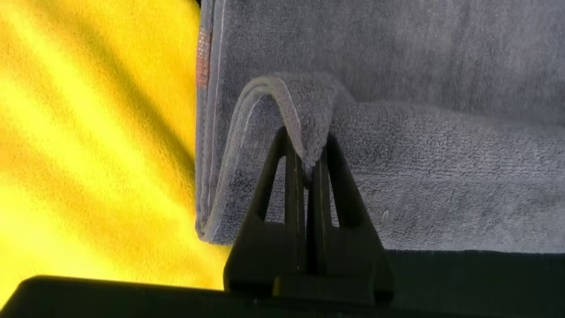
**What's the distance from my viewpoint to the spot at pixel x=187, y=240?**
It's roughly 7.3 inches from the lens.

**What's the distance from my viewpoint to the spot at pixel x=112, y=49?**
It's roughly 6.1 inches from the lens.

**What's the distance from my viewpoint to the spot at pixel x=146, y=157?**
It's roughly 6.7 inches from the lens.

